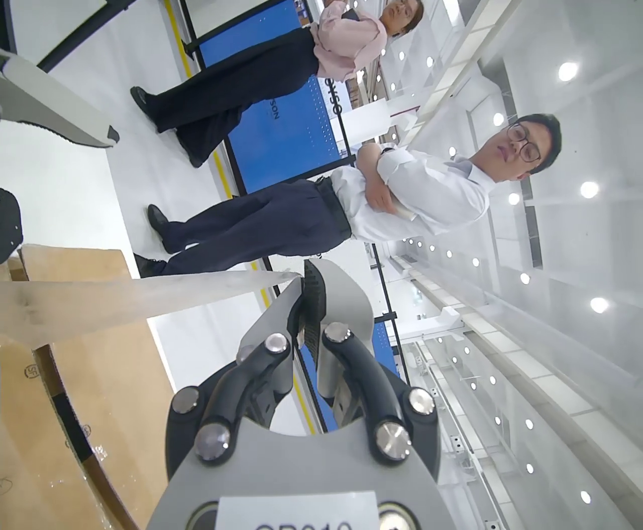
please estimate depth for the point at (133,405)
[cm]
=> That's 24.1 centimeters.
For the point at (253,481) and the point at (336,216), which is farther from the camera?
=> The point at (336,216).
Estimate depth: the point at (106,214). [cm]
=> I'd estimate 42.8 centimeters.
